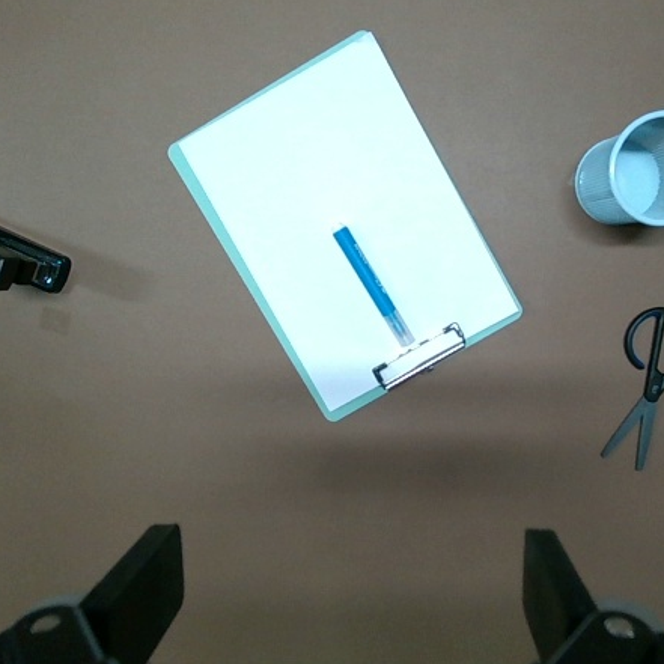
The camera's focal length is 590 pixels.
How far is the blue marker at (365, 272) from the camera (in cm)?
56.4
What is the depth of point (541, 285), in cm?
56.7
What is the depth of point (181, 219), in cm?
56.3
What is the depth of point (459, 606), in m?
0.604
